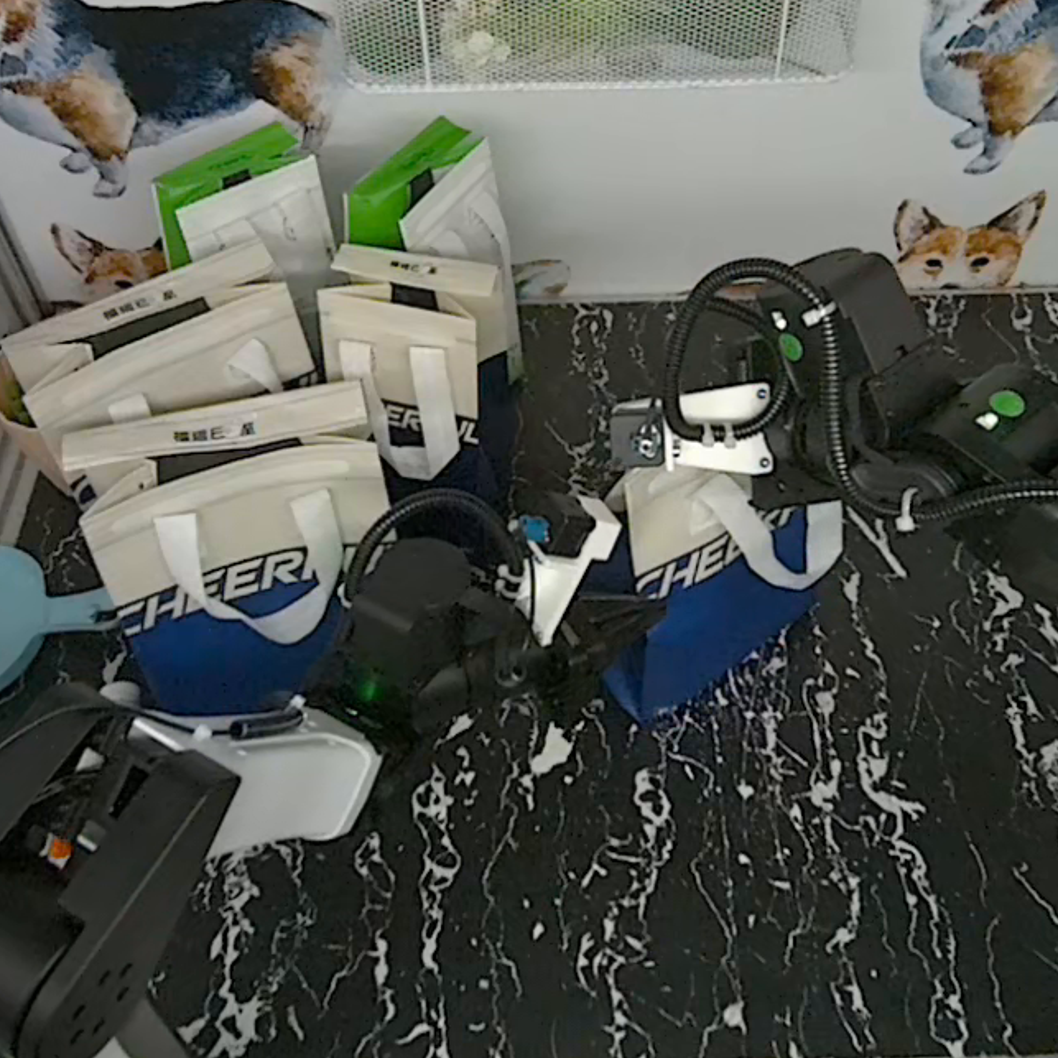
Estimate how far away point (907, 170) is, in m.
1.176
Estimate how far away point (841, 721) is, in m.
0.953
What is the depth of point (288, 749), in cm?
59.9
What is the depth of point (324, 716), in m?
0.685
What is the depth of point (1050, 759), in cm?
92.7
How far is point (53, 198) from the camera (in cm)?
116.0
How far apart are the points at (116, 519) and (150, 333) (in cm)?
15.0
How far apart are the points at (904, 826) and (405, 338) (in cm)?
50.9
